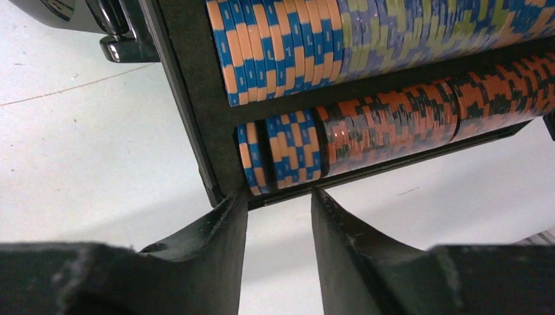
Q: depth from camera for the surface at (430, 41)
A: Approximately 10.3 centimeters.
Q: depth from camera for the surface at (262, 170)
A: Approximately 12.8 centimeters.
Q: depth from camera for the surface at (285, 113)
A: Approximately 12.6 centimeters.
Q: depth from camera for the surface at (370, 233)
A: Approximately 8.4 centimeters.
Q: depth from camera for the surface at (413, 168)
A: Approximately 26.8 centimeters.
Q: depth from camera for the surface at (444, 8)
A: Approximately 9.8 centimeters.
